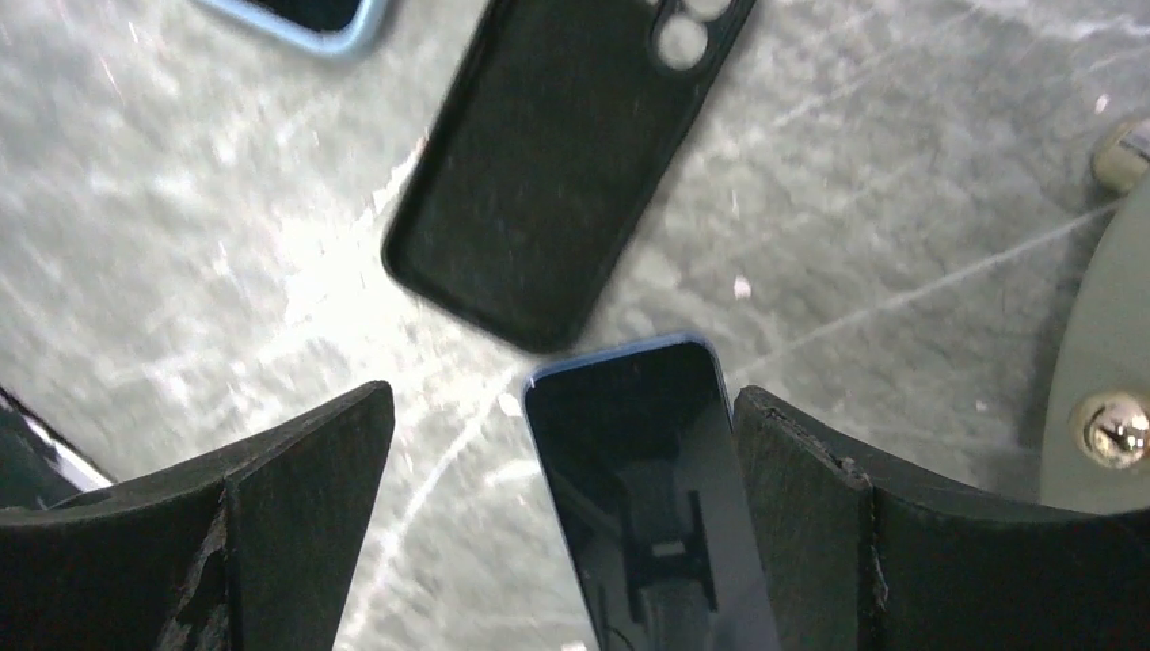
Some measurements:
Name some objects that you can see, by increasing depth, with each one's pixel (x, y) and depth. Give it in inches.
1. grey metal object: [1103, 366]; 6.6 in
2. black phone case: [558, 125]; 7.9 in
3. black smartphone: [633, 444]; 8.5 in
4. black smartphone: [38, 469]; 9.3 in

